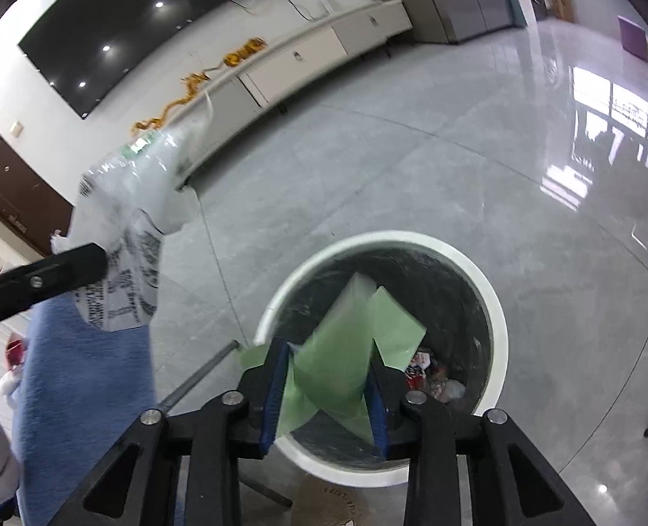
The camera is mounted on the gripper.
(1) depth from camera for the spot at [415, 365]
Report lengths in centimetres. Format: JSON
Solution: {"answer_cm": 33.4}
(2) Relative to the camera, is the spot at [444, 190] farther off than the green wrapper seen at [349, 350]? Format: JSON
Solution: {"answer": true}
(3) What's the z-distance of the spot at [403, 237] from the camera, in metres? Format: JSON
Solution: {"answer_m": 0.281}
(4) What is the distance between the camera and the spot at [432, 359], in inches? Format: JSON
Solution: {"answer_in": 14.5}
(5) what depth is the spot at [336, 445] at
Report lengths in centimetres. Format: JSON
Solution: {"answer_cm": 23.1}
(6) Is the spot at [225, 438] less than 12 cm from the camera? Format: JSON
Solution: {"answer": true}
